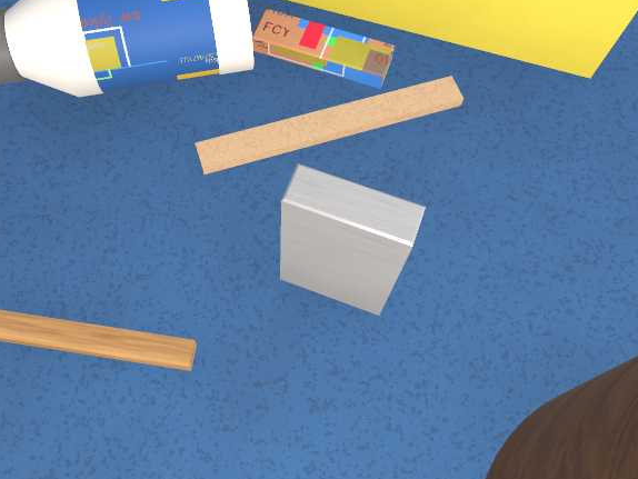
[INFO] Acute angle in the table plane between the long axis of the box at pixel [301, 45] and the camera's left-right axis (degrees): 19
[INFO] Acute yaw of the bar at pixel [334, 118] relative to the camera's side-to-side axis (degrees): 19
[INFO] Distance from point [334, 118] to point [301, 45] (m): 0.039
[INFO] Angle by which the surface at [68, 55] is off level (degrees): 58
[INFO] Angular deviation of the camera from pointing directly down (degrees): 24
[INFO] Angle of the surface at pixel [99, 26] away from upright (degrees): 52
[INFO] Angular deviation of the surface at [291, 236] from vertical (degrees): 0
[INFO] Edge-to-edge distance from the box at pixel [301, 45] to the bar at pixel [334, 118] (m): 0.006
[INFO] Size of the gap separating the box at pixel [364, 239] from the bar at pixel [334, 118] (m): 0.044
